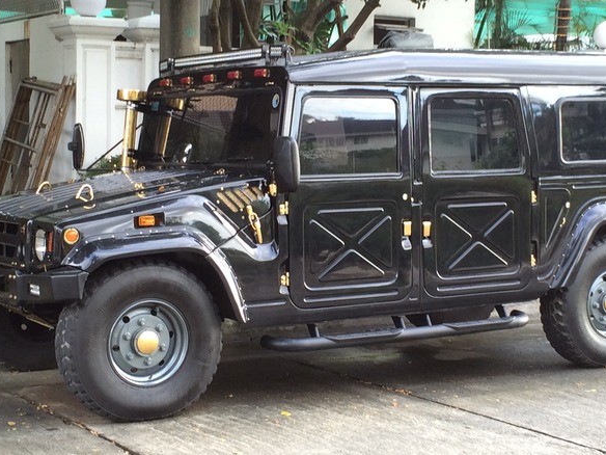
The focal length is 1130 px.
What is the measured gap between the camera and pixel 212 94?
7468 mm

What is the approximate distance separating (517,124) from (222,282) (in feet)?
8.17

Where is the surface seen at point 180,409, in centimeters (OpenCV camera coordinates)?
(-73, 107, 668)

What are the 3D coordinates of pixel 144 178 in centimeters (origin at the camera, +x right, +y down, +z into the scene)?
(-101, -31, 722)

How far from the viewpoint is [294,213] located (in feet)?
22.8

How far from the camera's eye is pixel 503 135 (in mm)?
7768

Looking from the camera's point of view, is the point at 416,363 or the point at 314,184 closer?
the point at 314,184

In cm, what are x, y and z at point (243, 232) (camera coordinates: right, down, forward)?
(-36, 3, 679)

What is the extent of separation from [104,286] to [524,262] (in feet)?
9.89

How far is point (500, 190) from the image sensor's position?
7.69m

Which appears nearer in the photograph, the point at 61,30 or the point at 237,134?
the point at 237,134

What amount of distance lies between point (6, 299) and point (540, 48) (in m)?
12.5

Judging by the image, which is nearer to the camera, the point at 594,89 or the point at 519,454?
the point at 519,454

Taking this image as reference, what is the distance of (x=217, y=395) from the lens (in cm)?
736

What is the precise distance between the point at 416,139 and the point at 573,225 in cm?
143

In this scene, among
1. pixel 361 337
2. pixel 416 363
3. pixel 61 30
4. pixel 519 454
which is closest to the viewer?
pixel 519 454

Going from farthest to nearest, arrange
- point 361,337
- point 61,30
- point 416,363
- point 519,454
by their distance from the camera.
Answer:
point 61,30 > point 416,363 > point 361,337 > point 519,454

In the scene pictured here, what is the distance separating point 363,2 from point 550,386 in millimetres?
9754

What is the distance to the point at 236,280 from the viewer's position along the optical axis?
6730 millimetres

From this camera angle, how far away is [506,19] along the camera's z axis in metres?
17.8

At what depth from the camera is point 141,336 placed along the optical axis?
6.53 meters

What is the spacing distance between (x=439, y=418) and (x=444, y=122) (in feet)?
6.61

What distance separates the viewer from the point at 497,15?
1742 centimetres
